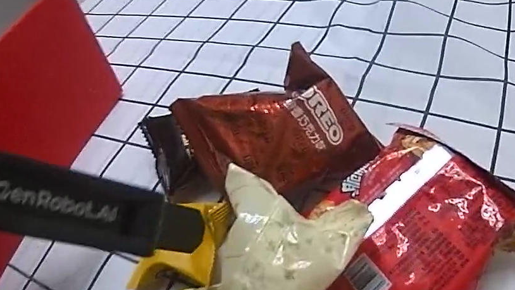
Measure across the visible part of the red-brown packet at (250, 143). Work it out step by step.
True span ≈ 7.9 cm
Opposite edges: (200, 168), (345, 98)
Apparent span = √((345 − 200)² + (168 − 98)²) = 161 px
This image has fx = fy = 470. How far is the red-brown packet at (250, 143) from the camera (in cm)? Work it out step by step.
Distance from the camera = focal length × true span / apparent span = 470 × 7.9 / 161 = 23.1 cm
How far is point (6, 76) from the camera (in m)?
0.240
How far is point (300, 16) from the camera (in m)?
0.366
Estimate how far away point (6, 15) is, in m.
0.314
